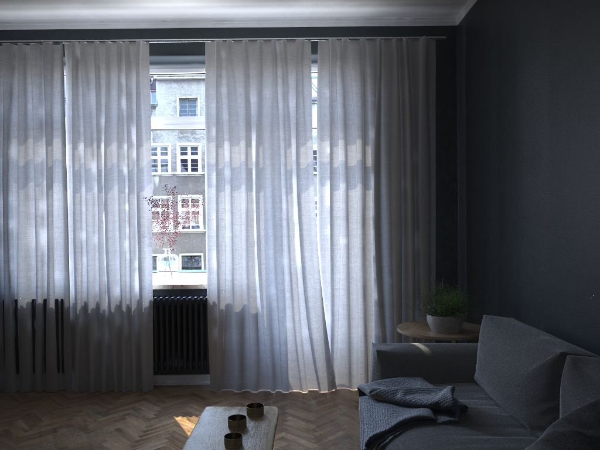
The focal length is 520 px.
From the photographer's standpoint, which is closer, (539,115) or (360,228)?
(539,115)

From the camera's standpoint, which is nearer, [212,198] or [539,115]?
[539,115]

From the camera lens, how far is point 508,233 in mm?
3293

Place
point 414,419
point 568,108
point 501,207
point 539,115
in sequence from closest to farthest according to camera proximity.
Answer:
1. point 414,419
2. point 568,108
3. point 539,115
4. point 501,207

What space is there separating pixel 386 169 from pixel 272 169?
2.97 ft

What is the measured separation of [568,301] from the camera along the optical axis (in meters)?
2.57

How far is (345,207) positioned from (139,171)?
5.40 ft

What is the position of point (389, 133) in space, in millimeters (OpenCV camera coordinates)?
(711, -791, 4131)

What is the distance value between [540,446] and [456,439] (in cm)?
72

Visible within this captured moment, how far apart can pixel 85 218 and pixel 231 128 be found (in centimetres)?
137

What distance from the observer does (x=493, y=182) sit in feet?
11.6

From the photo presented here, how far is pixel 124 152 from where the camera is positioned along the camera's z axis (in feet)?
13.5

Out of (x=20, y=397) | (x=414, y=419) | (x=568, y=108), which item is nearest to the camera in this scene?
(x=414, y=419)

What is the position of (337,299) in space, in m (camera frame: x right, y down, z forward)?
(0.29, 0.52, 4.10)

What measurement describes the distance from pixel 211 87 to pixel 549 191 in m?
2.61

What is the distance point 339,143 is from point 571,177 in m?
1.94

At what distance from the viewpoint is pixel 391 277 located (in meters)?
4.15

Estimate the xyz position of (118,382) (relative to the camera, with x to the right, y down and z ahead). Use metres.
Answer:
(-1.45, 1.18, 4.13)

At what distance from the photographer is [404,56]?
409cm

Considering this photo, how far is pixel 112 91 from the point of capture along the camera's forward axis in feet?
13.5

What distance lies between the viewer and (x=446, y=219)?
431 centimetres

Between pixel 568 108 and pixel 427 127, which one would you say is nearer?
pixel 568 108

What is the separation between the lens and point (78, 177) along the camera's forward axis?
13.4 feet
